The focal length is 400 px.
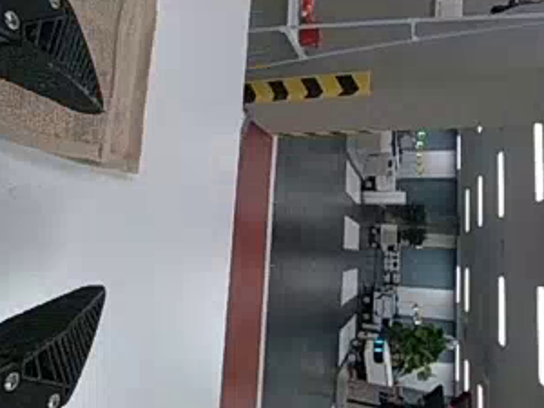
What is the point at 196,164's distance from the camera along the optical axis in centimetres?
38.3

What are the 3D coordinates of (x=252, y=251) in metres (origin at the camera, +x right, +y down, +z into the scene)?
(-0.142, 0.337, 2.838)

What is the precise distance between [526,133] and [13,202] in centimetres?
760.1

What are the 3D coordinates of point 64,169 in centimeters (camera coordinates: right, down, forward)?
(-12.9, -2.1, 23.8)

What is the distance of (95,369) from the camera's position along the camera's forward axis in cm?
26.6

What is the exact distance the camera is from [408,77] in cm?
195.5

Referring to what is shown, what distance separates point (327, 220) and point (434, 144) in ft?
30.32

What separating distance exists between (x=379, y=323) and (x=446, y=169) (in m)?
6.39

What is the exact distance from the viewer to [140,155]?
293mm

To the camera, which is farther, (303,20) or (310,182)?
(310,182)

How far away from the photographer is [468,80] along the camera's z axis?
190.3 centimetres

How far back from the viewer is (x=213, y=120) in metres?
0.41

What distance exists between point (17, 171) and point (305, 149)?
3.98m

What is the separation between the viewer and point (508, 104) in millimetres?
2166

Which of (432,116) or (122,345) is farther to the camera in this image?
(432,116)

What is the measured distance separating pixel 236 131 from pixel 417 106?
6.714 ft

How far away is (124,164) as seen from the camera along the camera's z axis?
0.926 feet

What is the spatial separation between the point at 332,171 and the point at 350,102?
3328mm

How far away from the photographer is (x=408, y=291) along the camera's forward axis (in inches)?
532.06

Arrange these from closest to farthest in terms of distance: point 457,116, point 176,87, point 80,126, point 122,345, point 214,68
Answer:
point 80,126 < point 122,345 < point 176,87 < point 214,68 < point 457,116

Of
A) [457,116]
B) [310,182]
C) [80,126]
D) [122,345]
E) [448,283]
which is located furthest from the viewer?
[448,283]

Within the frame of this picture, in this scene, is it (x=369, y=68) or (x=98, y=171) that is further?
(x=369, y=68)

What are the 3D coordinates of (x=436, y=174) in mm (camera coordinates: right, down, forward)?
(5354, -959, 13112)
